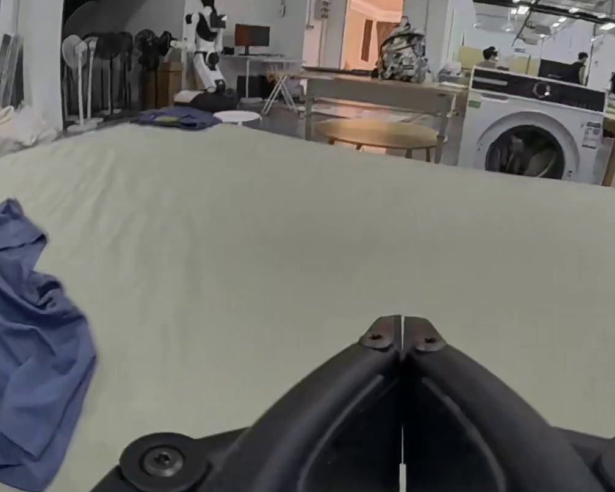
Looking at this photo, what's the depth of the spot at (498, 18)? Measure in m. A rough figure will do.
5.9 m
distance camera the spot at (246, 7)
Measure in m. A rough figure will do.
5.0 m
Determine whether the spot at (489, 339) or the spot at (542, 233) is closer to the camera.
the spot at (489, 339)
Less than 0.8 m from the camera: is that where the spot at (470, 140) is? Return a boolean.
false
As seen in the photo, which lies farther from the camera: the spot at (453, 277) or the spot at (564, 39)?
the spot at (564, 39)
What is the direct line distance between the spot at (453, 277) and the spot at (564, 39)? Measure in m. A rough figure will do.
8.5 m
